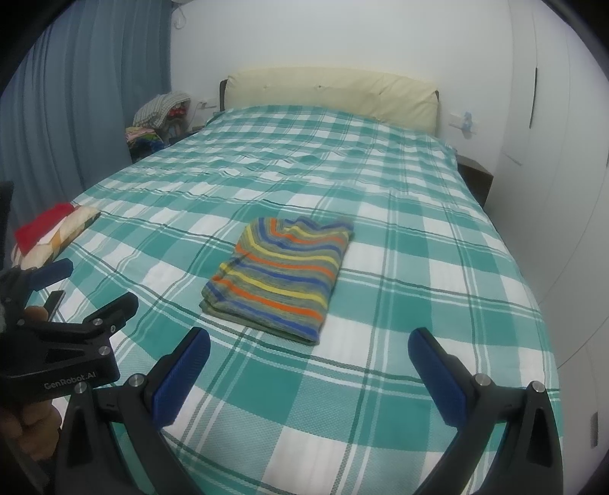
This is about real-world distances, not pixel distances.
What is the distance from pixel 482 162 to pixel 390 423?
2.011 m

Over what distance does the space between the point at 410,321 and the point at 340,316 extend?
10.5cm

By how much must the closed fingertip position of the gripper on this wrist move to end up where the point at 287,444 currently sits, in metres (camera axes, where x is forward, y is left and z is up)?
(0.052, 0.021, -0.152)

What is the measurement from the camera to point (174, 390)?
6.7 centimetres

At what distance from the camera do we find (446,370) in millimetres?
65

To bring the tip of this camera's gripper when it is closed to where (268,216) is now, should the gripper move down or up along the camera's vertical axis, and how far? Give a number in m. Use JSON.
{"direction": "up", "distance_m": 0.132}

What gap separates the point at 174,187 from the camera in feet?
2.139

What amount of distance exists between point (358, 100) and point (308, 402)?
1.618 metres

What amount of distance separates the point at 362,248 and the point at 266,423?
327 mm

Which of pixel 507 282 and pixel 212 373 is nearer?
pixel 212 373

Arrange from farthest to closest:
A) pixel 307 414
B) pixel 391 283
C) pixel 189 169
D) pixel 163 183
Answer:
1. pixel 189 169
2. pixel 163 183
3. pixel 391 283
4. pixel 307 414

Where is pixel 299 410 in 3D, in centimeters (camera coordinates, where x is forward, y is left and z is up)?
(21.2, 0.9, -16.2)

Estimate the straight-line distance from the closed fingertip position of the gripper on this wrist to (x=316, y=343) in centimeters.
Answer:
16.6

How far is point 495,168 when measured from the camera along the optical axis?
133.9 centimetres

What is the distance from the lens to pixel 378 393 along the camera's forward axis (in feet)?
0.743

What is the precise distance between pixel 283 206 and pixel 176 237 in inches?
10.08

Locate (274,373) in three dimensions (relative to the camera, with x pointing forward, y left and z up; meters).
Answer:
(0.246, 0.039, -0.133)

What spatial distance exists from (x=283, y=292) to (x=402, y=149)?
44.16 inches

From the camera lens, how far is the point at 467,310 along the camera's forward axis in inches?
12.13

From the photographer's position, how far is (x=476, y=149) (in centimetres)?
132.8

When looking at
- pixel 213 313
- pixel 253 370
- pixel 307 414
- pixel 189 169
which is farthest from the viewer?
pixel 189 169

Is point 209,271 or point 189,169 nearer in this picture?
point 209,271

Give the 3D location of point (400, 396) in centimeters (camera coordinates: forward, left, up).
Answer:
(22.1, -10.7, -15.9)

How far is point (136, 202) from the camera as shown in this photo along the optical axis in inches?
22.98

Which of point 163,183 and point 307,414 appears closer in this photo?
point 307,414

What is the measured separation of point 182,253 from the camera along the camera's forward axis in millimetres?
407

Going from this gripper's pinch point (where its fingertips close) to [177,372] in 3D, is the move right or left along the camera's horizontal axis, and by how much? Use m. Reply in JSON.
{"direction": "left", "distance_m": 0.052}
